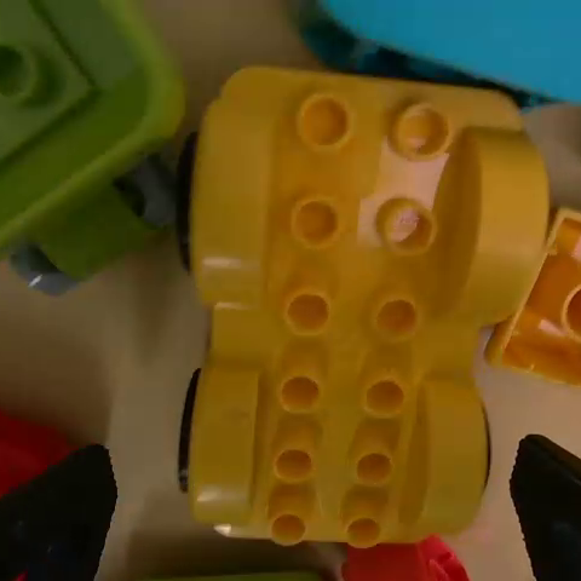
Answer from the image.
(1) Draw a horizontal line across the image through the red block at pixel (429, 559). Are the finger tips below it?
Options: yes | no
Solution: no
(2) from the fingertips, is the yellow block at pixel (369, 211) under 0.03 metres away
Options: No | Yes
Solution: No
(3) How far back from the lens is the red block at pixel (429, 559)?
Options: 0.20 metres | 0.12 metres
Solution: 0.12 metres
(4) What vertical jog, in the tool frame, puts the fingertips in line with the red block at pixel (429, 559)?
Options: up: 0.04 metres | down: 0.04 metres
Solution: down: 0.04 metres
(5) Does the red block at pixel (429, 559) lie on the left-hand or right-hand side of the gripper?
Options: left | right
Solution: right
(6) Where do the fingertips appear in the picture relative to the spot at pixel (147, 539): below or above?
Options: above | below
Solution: above
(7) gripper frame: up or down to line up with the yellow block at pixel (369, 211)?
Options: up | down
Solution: up
